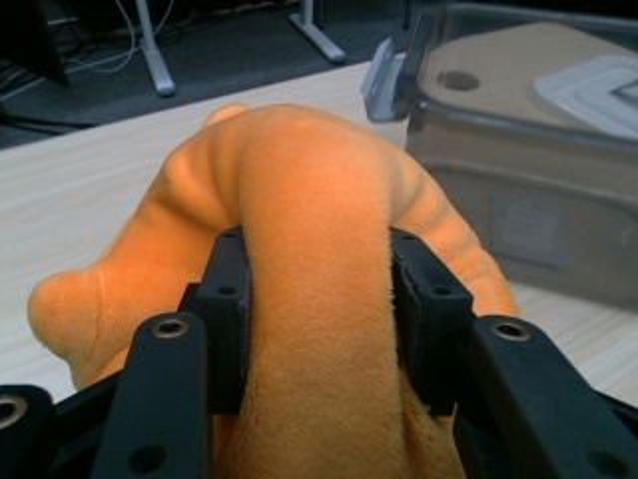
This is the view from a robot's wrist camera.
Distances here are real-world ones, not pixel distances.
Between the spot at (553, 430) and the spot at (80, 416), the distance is 6.6 cm.
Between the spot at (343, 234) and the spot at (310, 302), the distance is 1.6 cm.
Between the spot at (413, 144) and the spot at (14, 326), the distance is 27.6 cm.
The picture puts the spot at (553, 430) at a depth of 5.5 cm.
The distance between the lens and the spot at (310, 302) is 8.3 cm.
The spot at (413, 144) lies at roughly 24.8 cm from the camera.
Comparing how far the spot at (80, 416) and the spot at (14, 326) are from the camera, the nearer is the spot at (80, 416).
